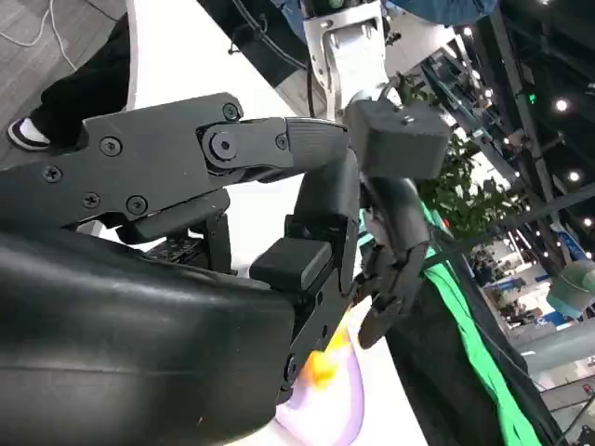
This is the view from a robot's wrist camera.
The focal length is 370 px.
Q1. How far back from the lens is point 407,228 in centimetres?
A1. 27.2 cm.

